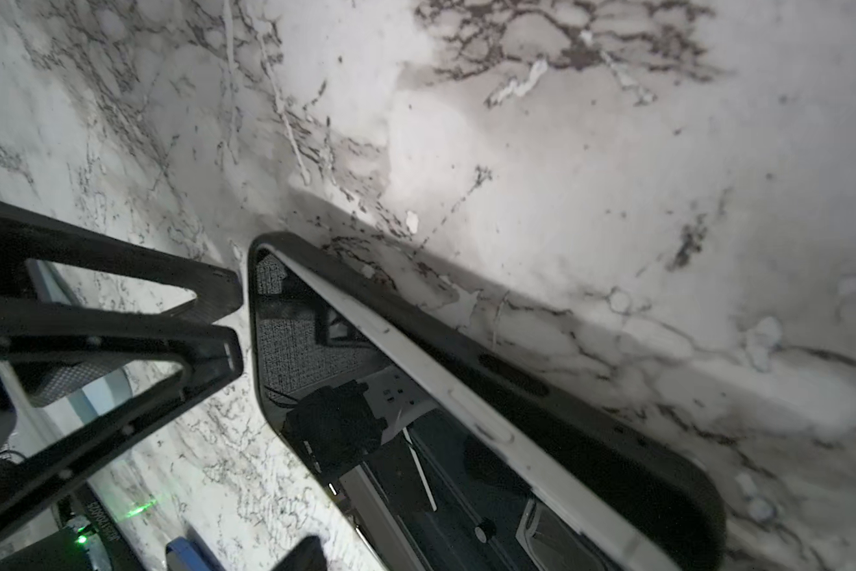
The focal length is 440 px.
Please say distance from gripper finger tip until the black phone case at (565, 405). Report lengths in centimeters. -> approx. 3.6 centimetres
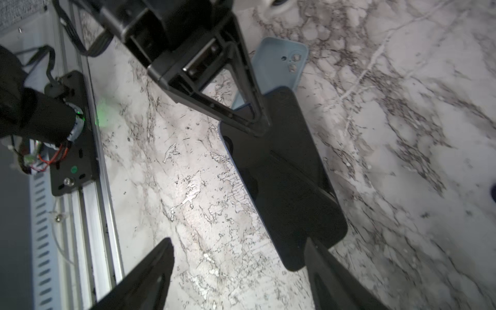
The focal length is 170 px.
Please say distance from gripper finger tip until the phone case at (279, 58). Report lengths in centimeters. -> approx. 25.4 centimetres
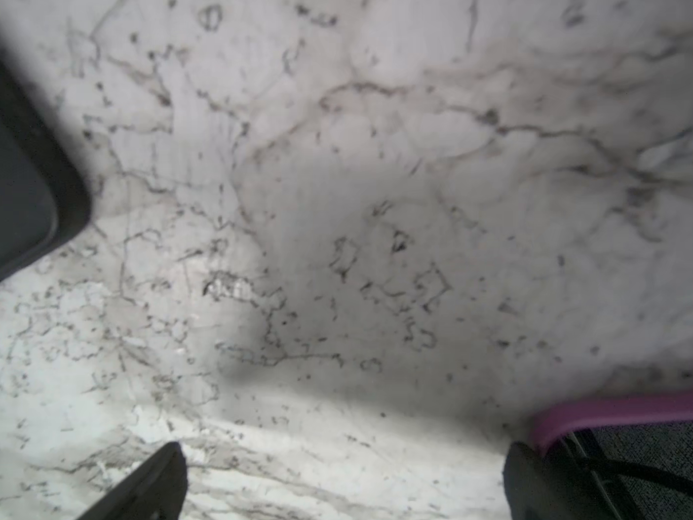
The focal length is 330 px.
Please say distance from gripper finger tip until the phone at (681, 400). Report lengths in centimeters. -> approx. 9.1 centimetres
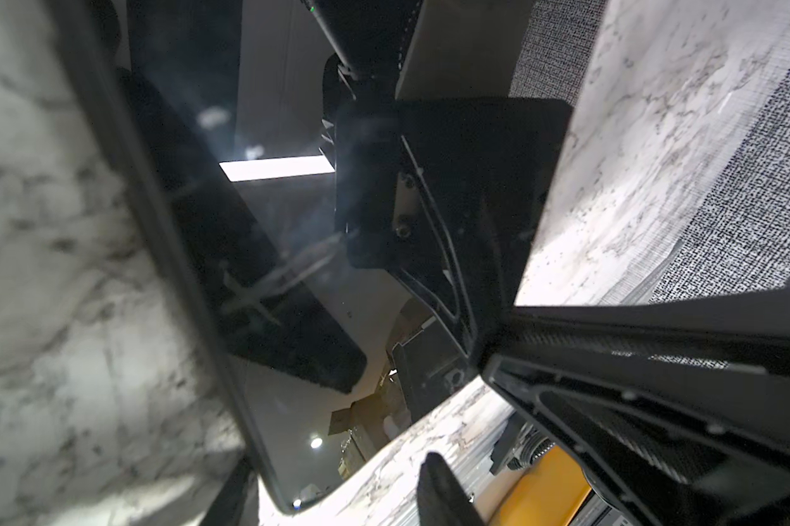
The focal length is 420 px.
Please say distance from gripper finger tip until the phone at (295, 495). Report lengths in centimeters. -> approx. 2.2 centimetres
